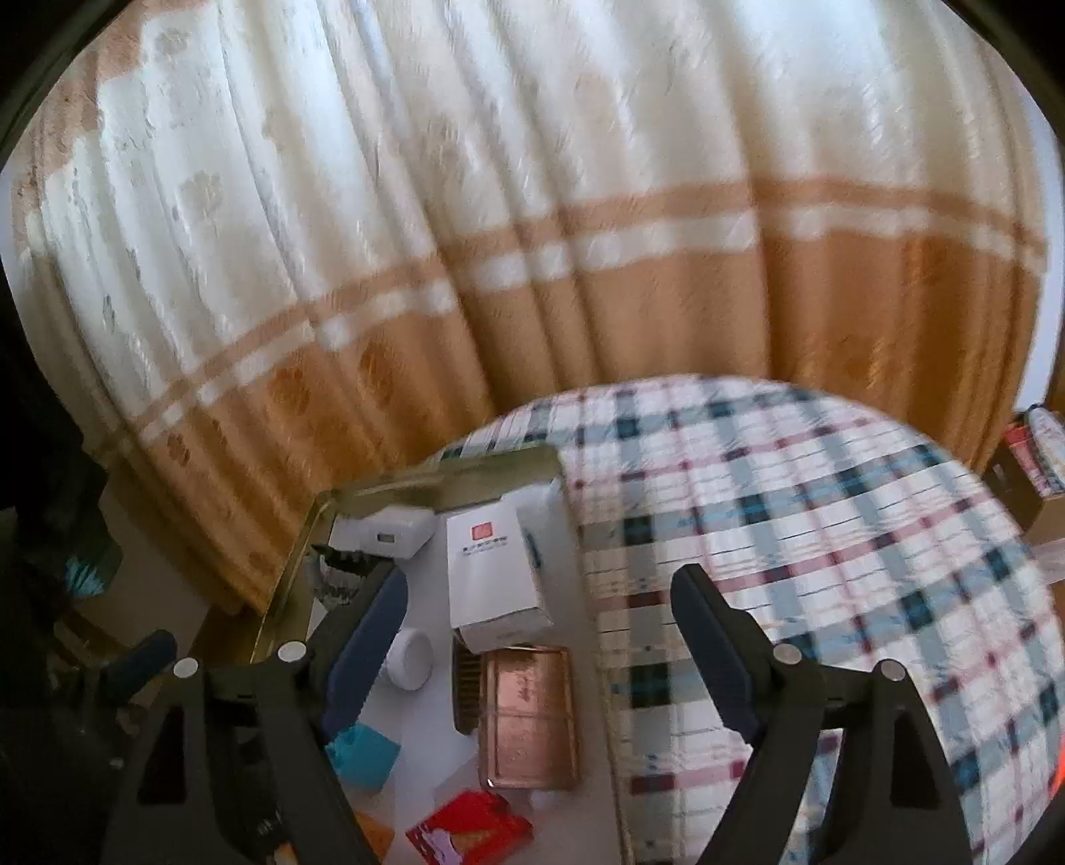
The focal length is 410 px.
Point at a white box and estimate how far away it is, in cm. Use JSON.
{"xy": [493, 581], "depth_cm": 18.1}
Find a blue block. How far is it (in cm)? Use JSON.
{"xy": [364, 755], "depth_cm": 14.9}
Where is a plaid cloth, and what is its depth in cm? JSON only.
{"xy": [826, 518], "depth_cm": 22.1}
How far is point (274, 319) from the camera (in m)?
0.477
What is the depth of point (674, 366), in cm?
41.6
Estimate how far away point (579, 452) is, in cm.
33.9
